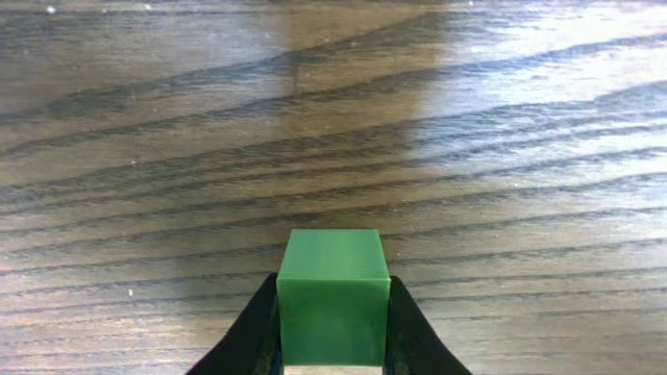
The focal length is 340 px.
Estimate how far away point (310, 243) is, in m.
0.092
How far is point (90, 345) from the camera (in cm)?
12.1
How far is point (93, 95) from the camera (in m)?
0.094
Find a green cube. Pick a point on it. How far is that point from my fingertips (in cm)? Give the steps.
Where the fingertips would meet: at (332, 295), depth: about 9.9 cm
Green cube: at (335, 275), depth: about 7.7 cm
Forward = object depth - fingertip depth = 7.7 - 9.9 = -2.2 cm
Right of the fingertips: about 0.0 cm
Down from the fingertips: about -1.1 cm
Straight-line distance = sqrt(forward^2 + right^2 + down^2) = sqrt((-2.2)^2 + 0.0^2 + (-1.1)^2) = 2.5 cm
